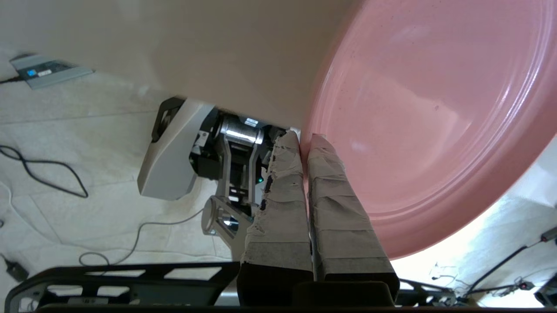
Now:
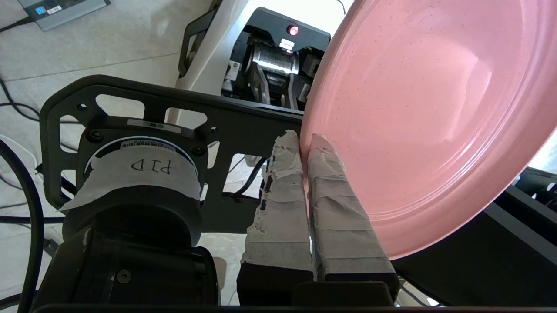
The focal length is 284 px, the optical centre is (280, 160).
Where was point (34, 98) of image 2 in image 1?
[16, 139]
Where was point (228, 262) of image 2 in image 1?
hidden
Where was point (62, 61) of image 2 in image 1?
[47, 111]
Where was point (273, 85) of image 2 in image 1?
[236, 154]
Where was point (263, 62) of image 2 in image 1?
[230, 131]
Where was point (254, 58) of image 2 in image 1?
[222, 128]
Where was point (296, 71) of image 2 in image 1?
[260, 140]
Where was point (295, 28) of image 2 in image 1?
hidden
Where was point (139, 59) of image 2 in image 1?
[119, 114]
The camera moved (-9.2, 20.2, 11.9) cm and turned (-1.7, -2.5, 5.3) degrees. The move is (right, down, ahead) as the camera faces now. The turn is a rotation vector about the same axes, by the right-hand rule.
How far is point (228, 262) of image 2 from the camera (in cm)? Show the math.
Same point in image 1: hidden, so can't triangulate
Depth ~ 173.0 cm
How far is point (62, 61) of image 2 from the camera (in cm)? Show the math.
Same point in image 1: (47, 111)
Lens distortion: small
Without the rotation = (47, 111) rotated by (1.7, 2.5, -5.3) degrees = (62, 125)
Parallax in y = 125 - 61 = 64 px
Pixels from centre = 125 - 160 = -35 px
Depth = (focal length * move down - pixels from centre * move ahead) / parallax = (284 * 20.2 - (-35) * 11.9) / 64 = (5736.8 - (-416.5)) / 64 = 6153.3 / 64 = 96.1 cm
